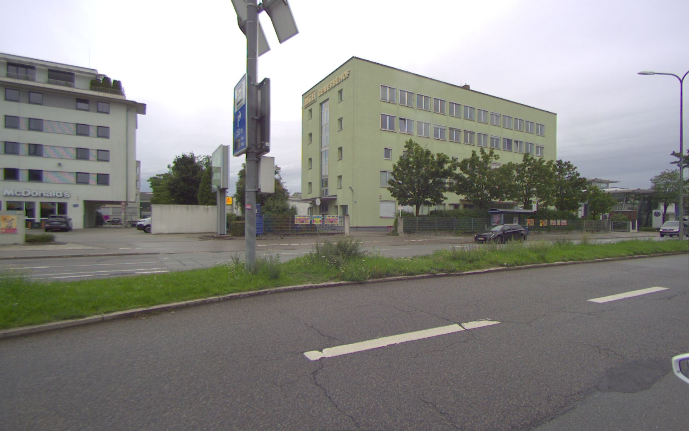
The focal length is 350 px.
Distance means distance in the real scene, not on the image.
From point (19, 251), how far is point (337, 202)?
3007 centimetres

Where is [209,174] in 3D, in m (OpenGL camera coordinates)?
(-13.66, 4.13, -35.16)

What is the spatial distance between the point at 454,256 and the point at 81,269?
11.0 meters

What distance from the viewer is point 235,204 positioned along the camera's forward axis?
29009 millimetres

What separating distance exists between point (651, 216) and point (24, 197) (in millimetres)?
92544

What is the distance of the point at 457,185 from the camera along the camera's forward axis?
39.2m

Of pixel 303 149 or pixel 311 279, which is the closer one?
pixel 311 279

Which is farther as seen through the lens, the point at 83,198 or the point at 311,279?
the point at 83,198

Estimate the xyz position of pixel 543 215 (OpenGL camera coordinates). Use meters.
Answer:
(23.33, 0.32, -42.06)

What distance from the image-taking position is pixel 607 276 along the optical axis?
911 cm

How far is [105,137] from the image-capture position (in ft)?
138

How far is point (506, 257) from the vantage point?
35.0 ft

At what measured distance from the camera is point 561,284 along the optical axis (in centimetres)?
802

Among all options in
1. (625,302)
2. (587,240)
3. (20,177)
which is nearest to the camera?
(625,302)

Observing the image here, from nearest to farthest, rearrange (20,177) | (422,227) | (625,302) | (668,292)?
(625,302) < (668,292) < (422,227) < (20,177)

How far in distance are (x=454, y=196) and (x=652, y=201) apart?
53.9m

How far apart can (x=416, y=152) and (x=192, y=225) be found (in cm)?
2074

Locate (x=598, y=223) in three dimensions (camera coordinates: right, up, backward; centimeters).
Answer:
(3569, -78, -5017)

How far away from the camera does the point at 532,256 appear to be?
11153 mm

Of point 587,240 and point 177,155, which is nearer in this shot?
point 587,240

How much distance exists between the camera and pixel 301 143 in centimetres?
5151

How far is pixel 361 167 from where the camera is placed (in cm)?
4043

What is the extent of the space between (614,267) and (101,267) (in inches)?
603
